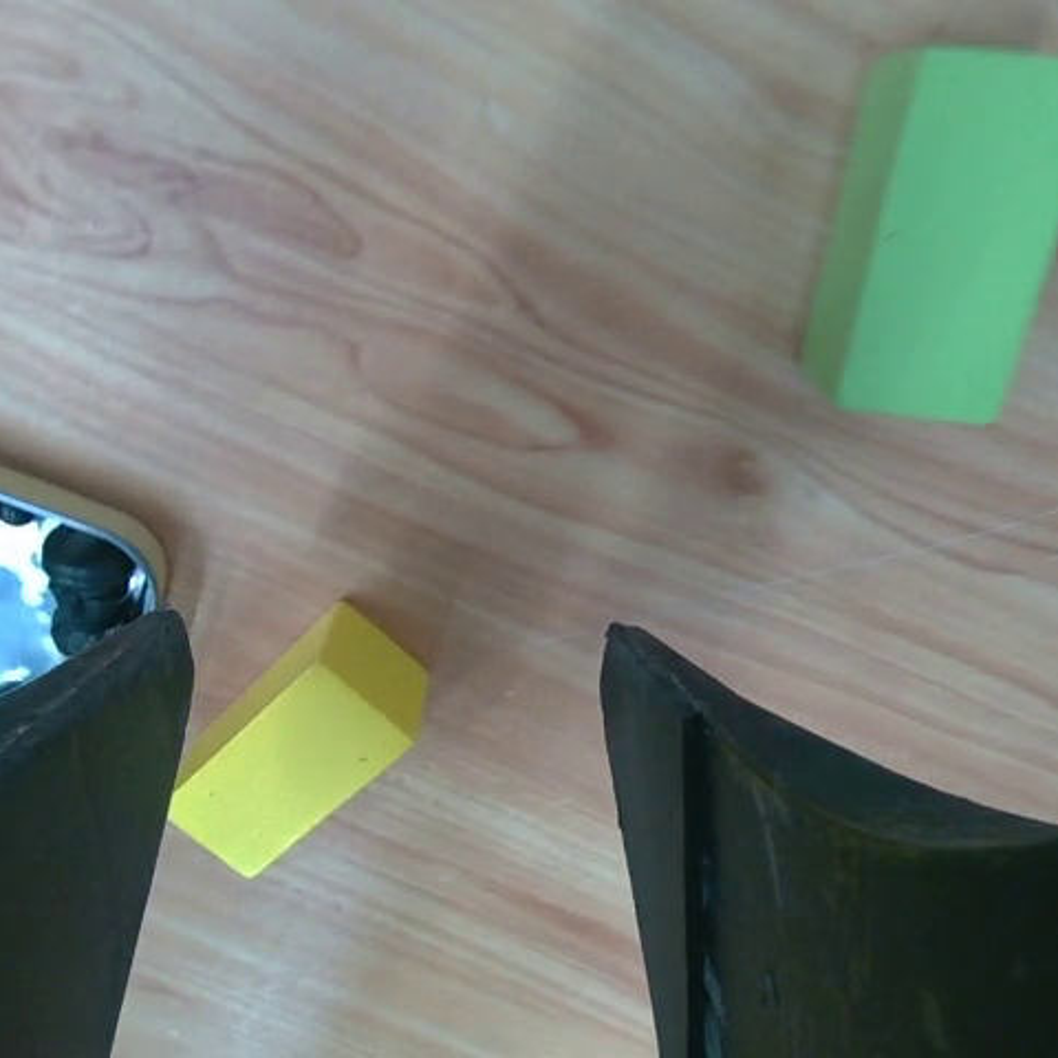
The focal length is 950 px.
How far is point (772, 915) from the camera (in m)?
0.075
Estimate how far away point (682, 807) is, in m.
0.100
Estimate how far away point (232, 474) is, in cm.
18.2
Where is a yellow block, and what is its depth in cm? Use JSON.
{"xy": [325, 717], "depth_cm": 17.1}
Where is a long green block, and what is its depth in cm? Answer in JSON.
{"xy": [973, 131], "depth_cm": 12.4}
